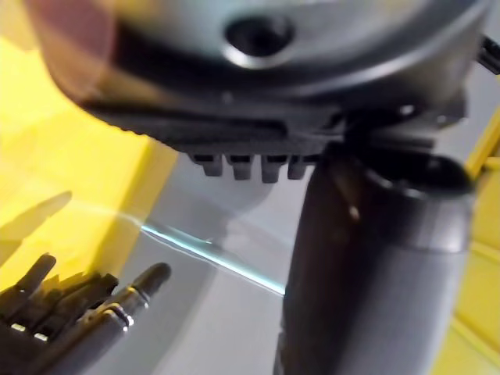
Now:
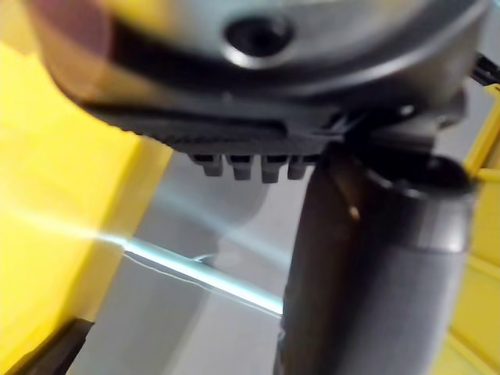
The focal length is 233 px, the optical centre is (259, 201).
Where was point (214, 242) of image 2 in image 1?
[223, 226]
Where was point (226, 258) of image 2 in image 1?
[234, 240]
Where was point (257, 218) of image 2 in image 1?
[266, 203]
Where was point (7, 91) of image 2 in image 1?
hidden
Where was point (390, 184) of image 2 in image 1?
on the gripper
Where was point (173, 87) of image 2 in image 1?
on the gripper
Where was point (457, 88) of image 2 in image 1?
on the gripper
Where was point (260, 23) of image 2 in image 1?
on the gripper
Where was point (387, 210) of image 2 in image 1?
on the gripper
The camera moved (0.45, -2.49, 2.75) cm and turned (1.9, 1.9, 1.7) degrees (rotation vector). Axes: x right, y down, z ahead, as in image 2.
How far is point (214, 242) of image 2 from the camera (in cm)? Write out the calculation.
Same point in image 1: (223, 226)
Lens distortion: small
Without the rotation = (223, 226) rotated by (-1.9, -1.9, -1.7) degrees = (216, 235)
Disparity in y = 235 - 242 = -7 px, too small to triangulate
Depth ≈ 86.9 cm
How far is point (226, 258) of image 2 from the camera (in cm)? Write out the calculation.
Same point in image 1: (234, 240)
Lens distortion: small
Without the rotation = (234, 240) rotated by (-1.9, -1.9, -1.7) degrees = (227, 249)
Disparity in y = 249 - 258 = -9 px, too small to triangulate
Depth ≈ 87.5 cm
